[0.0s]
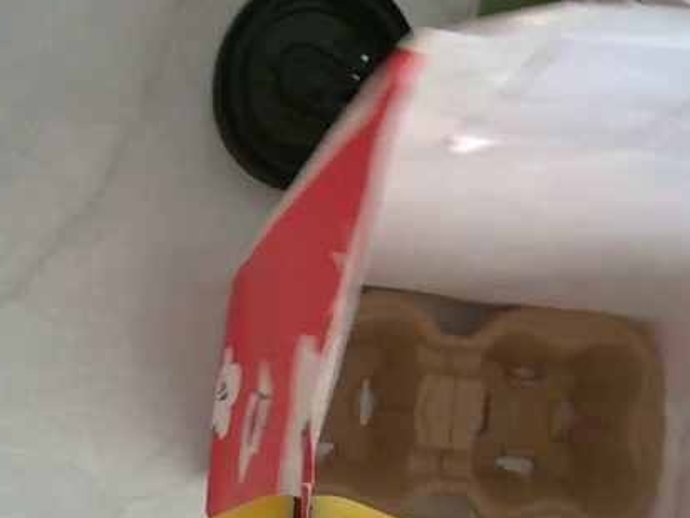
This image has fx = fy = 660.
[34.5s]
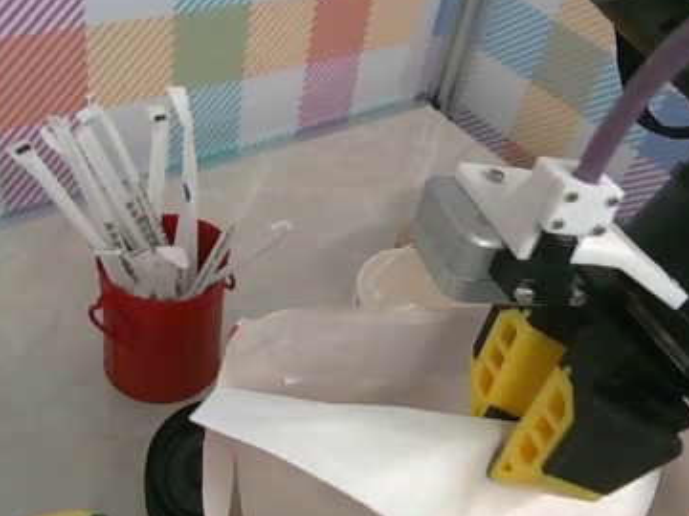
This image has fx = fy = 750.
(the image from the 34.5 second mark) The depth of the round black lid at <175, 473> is 499 millimeters.
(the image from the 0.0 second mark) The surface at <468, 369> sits 284 millimeters from the camera.
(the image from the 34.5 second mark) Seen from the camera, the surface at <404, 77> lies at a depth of 1020 millimeters.
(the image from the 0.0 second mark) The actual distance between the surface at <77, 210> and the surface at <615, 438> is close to 262 millimeters.
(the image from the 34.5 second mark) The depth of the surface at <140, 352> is 554 millimeters.
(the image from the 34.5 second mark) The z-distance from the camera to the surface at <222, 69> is 807 millimeters.
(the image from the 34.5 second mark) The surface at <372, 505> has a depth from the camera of 264 millimeters.
